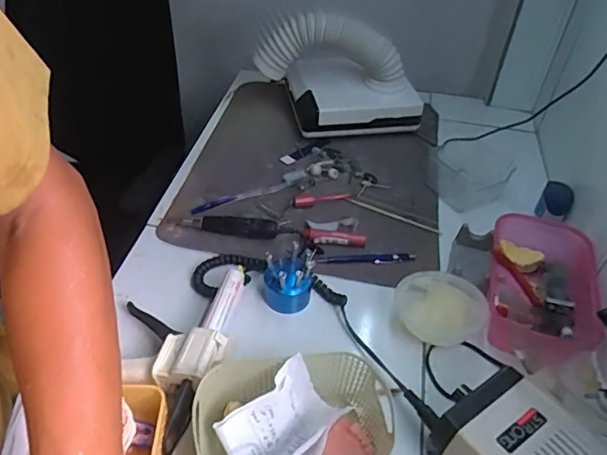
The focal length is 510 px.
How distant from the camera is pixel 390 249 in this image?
71.3cm

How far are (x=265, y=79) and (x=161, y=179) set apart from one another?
436mm

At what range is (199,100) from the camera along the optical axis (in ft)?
5.054

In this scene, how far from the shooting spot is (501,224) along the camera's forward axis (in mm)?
683

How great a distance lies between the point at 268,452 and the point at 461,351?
259 mm

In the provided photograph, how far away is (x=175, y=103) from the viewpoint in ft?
4.083

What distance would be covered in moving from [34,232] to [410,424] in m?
0.400

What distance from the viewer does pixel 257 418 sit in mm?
463

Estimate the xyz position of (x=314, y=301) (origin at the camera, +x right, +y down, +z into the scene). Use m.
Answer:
(0.013, 0.093, 0.644)

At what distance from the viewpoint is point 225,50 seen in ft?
4.636

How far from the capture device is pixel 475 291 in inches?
24.28

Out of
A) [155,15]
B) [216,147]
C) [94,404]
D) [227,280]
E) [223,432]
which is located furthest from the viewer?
[155,15]

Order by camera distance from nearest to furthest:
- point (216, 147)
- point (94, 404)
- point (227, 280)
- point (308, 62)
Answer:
1. point (94, 404)
2. point (227, 280)
3. point (216, 147)
4. point (308, 62)

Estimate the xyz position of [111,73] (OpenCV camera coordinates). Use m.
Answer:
(-0.502, -0.403, 1.299)

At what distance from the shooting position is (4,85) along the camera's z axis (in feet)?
0.938

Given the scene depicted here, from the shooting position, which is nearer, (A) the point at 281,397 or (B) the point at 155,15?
(A) the point at 281,397

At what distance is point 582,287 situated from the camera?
644 mm

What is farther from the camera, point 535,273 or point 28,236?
point 535,273

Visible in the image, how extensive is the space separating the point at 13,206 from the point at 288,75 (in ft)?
2.290

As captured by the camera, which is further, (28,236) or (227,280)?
(227,280)

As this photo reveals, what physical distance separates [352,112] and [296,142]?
0.351 feet

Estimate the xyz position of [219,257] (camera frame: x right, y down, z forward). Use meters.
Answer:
(-0.113, 0.040, 0.672)

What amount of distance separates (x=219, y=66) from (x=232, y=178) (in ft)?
2.507
